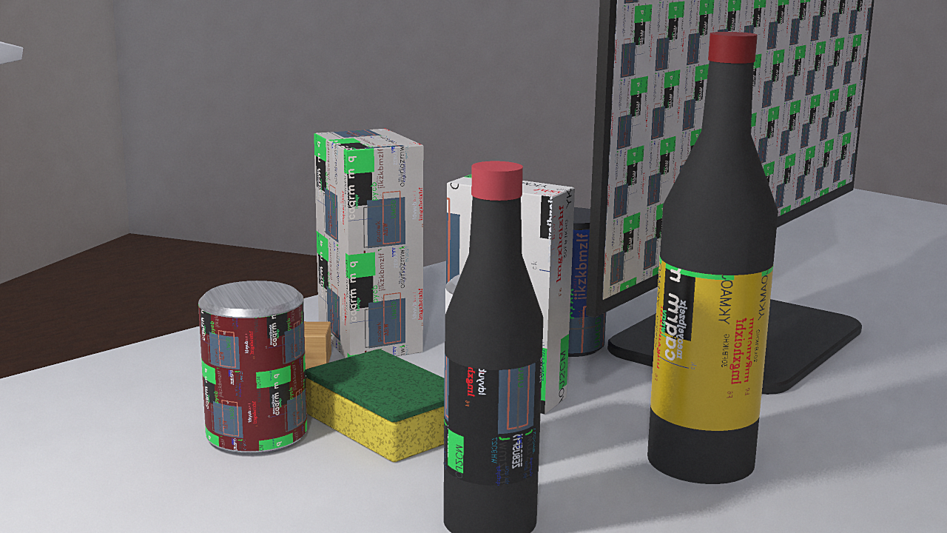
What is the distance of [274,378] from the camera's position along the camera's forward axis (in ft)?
2.679

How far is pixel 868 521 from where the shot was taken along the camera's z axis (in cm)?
75.2

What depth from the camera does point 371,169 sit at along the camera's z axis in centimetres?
96.5

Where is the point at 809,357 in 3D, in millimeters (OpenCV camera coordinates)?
(291, 79, 1006)

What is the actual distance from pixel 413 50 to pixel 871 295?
2.845m

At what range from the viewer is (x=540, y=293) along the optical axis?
0.881 meters

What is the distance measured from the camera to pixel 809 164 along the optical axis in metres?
1.130

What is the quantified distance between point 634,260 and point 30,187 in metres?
3.478

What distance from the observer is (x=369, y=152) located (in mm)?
961

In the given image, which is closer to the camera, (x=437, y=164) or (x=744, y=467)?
(x=744, y=467)

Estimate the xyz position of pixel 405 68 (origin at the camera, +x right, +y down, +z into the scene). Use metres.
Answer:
(-0.230, -0.666, 3.913)

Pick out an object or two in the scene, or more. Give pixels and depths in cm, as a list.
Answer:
- bottle [493, 369]: 68.5 cm
- can [253, 366]: 80.8 cm

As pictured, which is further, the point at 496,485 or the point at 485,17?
the point at 485,17

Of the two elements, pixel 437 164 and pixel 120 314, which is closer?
pixel 120 314

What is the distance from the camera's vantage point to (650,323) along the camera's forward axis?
3.568 feet

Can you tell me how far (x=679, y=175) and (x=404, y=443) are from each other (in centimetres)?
26.7

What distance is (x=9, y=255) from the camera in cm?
387.5

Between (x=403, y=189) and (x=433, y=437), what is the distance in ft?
0.780
